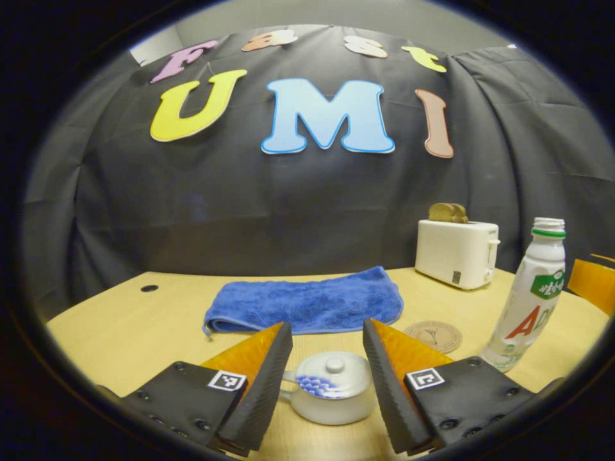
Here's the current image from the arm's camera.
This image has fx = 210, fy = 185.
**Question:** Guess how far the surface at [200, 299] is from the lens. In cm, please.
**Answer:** 45.2cm.

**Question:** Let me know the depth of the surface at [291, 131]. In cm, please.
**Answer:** 59.5cm.

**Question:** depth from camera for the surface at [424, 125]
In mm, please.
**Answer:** 597mm.

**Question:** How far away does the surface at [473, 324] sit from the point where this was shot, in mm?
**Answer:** 236mm.

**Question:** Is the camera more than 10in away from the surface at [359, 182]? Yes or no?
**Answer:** Yes.

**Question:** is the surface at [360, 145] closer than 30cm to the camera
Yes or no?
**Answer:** No.

